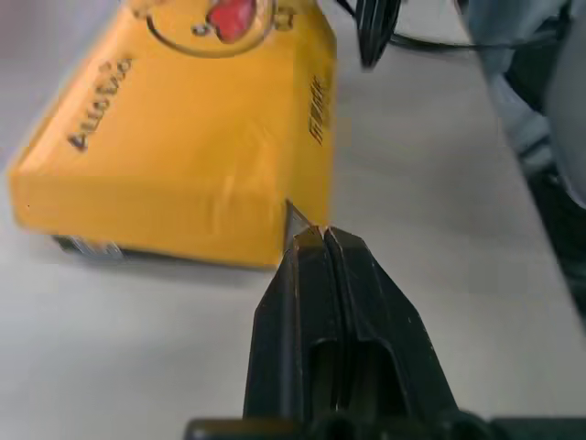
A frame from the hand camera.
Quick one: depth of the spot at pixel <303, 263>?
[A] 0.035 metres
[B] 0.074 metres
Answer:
B
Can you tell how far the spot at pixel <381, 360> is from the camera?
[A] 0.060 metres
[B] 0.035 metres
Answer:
A
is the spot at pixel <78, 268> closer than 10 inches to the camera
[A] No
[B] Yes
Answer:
B
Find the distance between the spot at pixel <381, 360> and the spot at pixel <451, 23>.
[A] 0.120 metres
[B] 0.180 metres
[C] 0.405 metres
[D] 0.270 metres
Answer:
C
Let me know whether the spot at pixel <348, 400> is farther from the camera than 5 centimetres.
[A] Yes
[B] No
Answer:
A
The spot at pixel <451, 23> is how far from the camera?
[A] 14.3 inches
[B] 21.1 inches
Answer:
A
